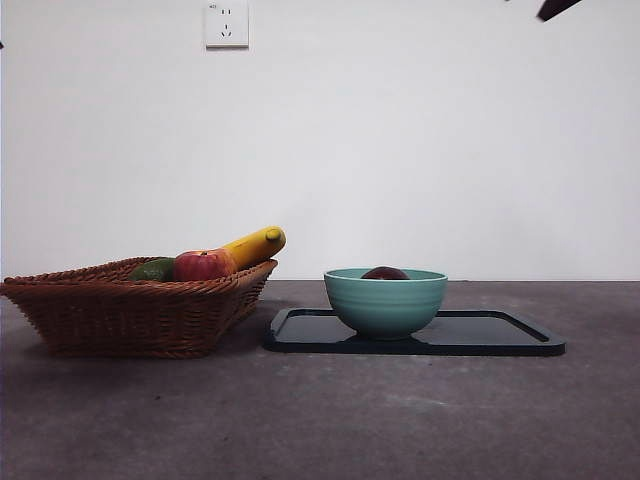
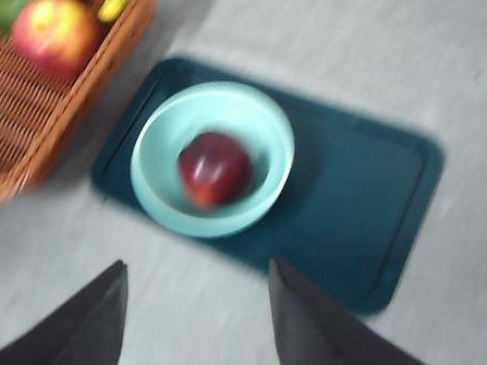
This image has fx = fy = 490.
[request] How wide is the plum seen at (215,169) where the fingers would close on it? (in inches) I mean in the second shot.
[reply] 2.2 in
